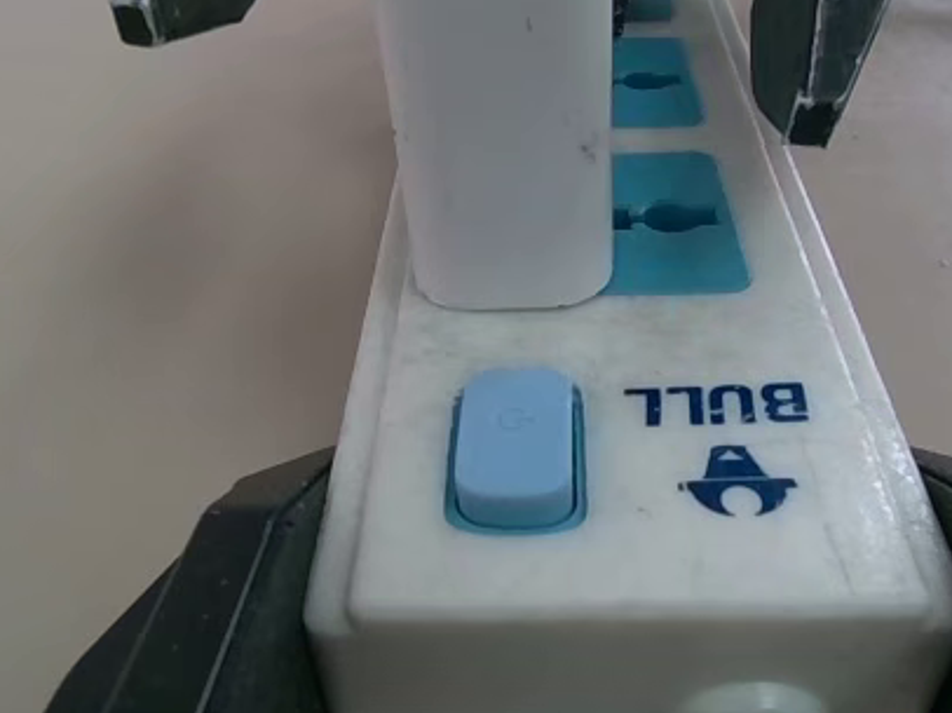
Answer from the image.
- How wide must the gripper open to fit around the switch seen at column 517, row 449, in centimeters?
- 1.1 centimeters
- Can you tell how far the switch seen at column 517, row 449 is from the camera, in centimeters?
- 8.8 centimeters
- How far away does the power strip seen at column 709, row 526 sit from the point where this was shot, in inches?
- 3.3 inches
